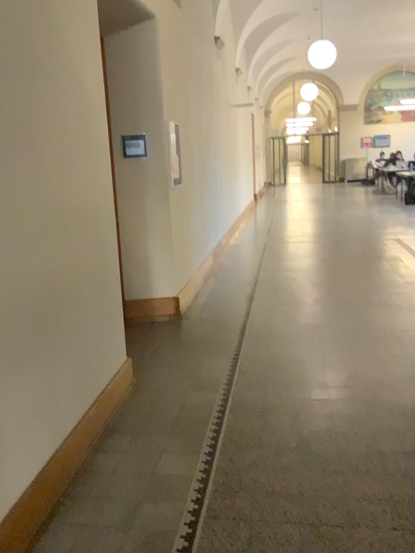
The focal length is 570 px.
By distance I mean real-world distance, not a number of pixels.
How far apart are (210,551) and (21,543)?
2.42ft

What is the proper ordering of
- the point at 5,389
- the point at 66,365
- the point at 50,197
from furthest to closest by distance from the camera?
the point at 66,365, the point at 50,197, the point at 5,389

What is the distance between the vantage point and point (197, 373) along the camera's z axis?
399 cm

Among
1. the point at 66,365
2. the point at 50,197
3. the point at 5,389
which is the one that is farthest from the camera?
the point at 66,365

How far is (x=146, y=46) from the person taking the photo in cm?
480

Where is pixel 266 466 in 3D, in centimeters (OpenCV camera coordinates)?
(29, 93, 279)

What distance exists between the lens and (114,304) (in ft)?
12.0

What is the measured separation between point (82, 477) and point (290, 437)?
1.10m

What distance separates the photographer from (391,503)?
8.04 feet

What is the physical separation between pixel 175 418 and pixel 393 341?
2013 millimetres

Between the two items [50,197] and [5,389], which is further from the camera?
[50,197]

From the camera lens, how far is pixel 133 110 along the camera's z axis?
16.2ft

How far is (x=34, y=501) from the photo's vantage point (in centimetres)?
233

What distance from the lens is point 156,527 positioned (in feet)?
7.75

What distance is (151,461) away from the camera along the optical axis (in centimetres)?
286

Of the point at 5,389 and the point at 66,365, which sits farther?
the point at 66,365

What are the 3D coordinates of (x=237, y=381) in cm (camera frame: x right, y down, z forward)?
(20, 71, 381)

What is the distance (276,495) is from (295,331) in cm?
233

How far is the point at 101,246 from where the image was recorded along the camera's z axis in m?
3.25

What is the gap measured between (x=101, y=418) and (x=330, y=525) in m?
1.39

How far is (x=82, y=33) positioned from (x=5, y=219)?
1394mm

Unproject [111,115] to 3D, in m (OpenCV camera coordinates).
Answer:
(-0.84, -1.41, 4.92)
